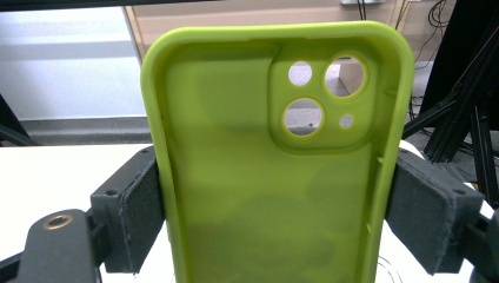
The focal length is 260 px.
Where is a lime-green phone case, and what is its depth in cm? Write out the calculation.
Pixel: (277, 171)
Edges: (155, 152), (397, 152)
Size in the image = 397 − 155 = 242 px
Actual size ≈ 7.0 cm
Distance = focal length × actual size / size in the image = 260 × 7.0 / 242 = 7.5 cm
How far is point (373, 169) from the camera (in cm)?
8.1
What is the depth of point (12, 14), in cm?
111.9
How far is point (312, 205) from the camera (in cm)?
8.7
